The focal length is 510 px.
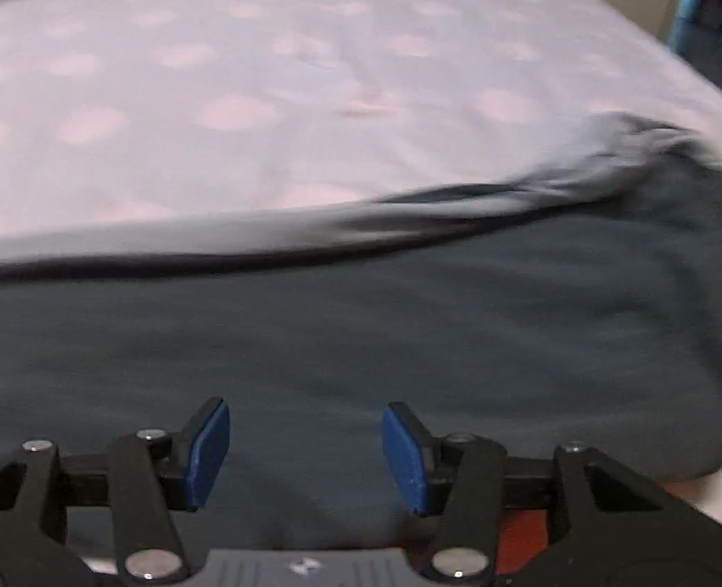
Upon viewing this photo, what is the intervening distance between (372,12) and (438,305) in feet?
1.875

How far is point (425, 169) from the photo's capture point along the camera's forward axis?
1.444ft

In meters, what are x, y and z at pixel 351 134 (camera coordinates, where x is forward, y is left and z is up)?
(0.465, 0.007, 0.147)

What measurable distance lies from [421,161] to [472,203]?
100 mm

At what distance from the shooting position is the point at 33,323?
0.289 meters

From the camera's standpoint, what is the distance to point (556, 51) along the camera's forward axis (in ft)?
2.224

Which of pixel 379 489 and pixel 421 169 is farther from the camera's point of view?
pixel 421 169

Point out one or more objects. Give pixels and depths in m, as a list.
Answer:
- bed (248,50): 0.580 m

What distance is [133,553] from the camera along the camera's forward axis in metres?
0.055

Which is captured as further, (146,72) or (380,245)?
(146,72)

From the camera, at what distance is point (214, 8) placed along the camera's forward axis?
26.92 inches

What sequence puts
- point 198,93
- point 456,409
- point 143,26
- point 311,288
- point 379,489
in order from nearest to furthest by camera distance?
1. point 379,489
2. point 456,409
3. point 311,288
4. point 198,93
5. point 143,26

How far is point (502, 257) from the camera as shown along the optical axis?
1.153 feet

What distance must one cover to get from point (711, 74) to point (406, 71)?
9.312ft

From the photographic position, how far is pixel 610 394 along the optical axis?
28.5 cm

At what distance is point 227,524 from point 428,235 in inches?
8.92

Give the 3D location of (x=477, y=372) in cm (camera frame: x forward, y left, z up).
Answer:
(29.6, -6.8, -4.6)

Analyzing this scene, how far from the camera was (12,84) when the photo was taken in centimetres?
51.6
